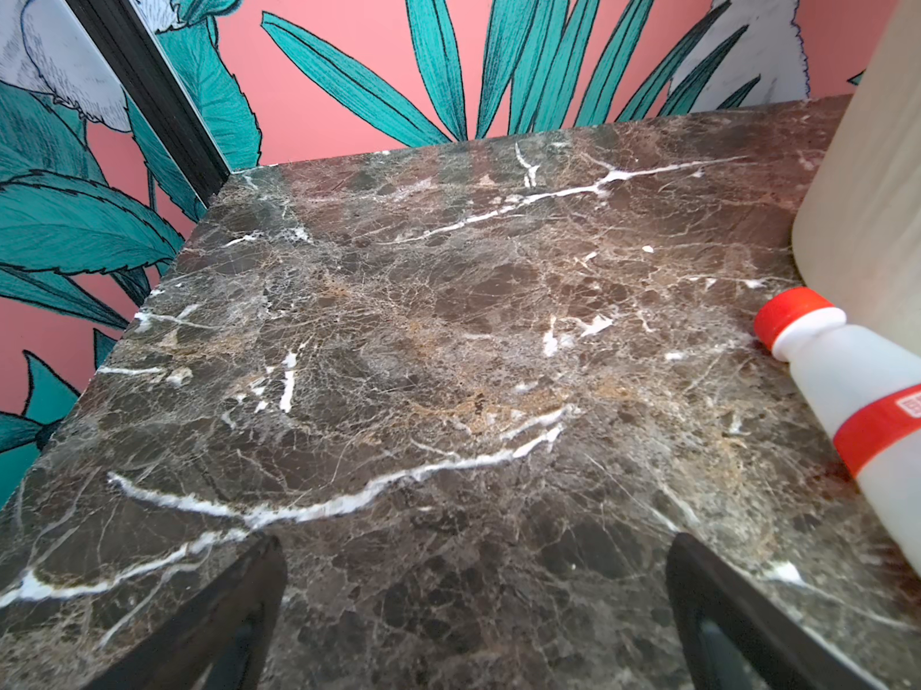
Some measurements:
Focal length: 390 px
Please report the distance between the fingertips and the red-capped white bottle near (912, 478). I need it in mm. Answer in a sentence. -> The gap from the gripper tips to the red-capped white bottle near (912, 478) is around 144 millimeters.
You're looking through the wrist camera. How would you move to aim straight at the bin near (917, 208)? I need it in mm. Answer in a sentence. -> To line the gripper up with the bin near (917, 208), it should move 179 millimeters to the right and 60 millimeters up.
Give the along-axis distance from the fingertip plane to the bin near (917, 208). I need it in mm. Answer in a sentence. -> To be level with the bin near (917, 208), the gripper must still advance 98 millimeters.
